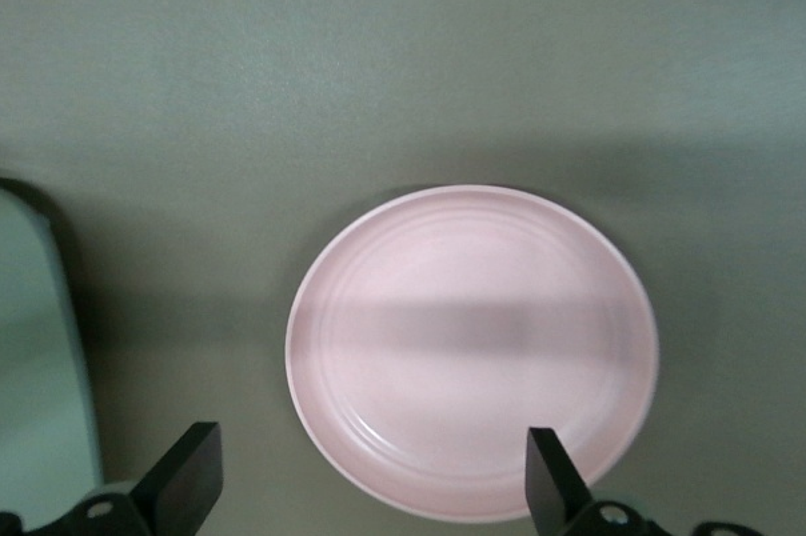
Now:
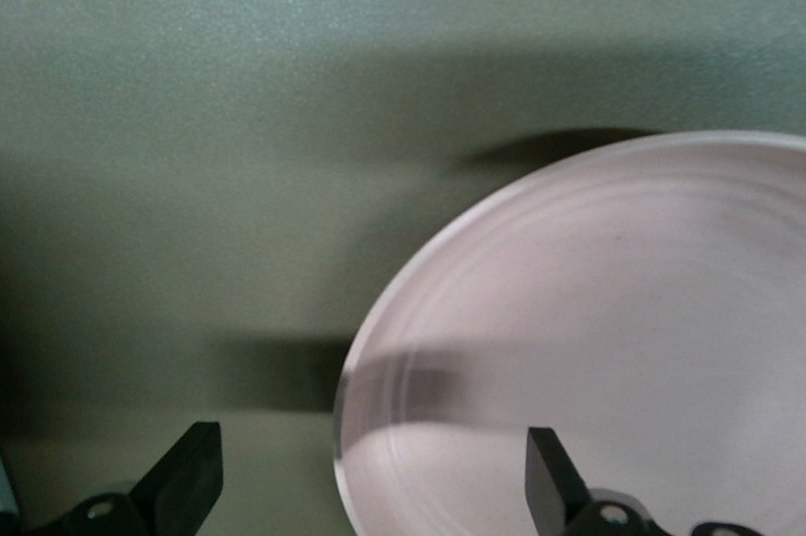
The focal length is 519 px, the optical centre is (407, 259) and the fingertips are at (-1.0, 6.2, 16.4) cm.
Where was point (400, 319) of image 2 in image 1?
[324, 289]
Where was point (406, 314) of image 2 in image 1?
[328, 286]
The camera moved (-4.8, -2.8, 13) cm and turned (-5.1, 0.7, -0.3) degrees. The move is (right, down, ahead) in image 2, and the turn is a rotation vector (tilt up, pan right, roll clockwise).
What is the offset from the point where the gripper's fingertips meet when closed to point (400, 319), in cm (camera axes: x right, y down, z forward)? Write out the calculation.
Match in image 1: (324, 289)
Lens distortion: small
Corrected for the turn = (324, 289) rotated by (5.1, -0.7, 0.3) degrees = (318, 242)
Shift in x = 318 − 400 = -82 px
Pixels from centre = 318 − 407 = -89 px
Depth = (focal length × move right − pixels from centre × move ahead) ÷ shift = (519 × (-4.8) − (-89) × 13) ÷ (-82) = (-2491.2 − (-1157)) ÷ (-82) = -1334.2 ÷ (-82) = 16.3 cm
Right of the camera = (x − centre x) × depth ÷ focal length = (400 − 407) × 16.3 ÷ 519 = -0.2 cm
Down from the camera = (y − centre y) × depth ÷ focal length = (319 − 259) × 16.3 ÷ 519 = 1.9 cm
From the fingertips = (right, down, depth) − fingertips = (-0.2, 1.9, 16.3) − (-1.0, 6.2, 16.4) = (0.8, -4.3, -0.1) cm
Would closing now pinch that exact spot? no
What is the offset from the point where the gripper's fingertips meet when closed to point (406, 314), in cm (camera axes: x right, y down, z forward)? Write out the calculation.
Match in image 1: (328, 286)
Lens distortion: small
Corrected for the turn = (328, 286) rotated by (5.1, -0.7, 0.3) degrees = (322, 239)
Shift in x = 322 − 406 = -84 px
Pixels from centre = 322 − 407 = -85 px
Depth = (focal length × move right − pixels from centre × move ahead) ÷ shift = (519 × (-4.8) − (-85) × 13) ÷ (-84) = (-2491.2 − (-1105)) ÷ (-84) = -1386.2 ÷ (-84) = 16.5 cm
Right of the camera = (x − centre x) × depth ÷ focal length = (406 − 407) × 16.5 ÷ 519 = 0.0 cm
Down from the camera = (y − centre y) × depth ÷ focal length = (314 − 259) × 16.5 ÷ 519 = 1.7 cm
From the fingertips = (right, down, depth) − fingertips = (0.0, 1.7, 16.5) − (-1.0, 6.2, 16.4) = (1.0, -4.5, 0.1) cm
Would closing now pinch that exact spot? no
